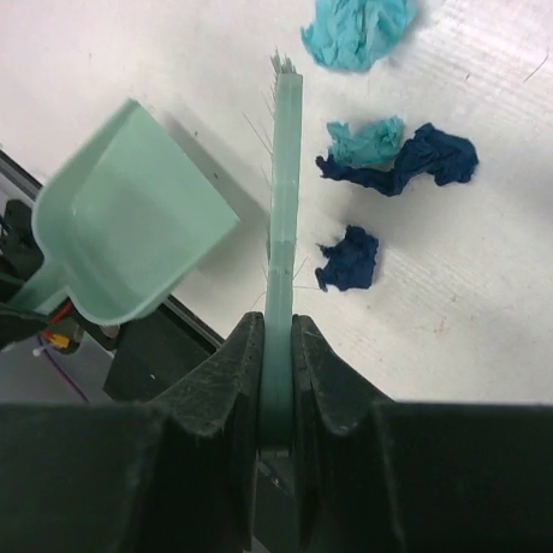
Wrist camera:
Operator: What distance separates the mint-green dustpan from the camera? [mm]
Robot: About 362 millimeters
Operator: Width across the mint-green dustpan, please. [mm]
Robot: About 157 millimeters
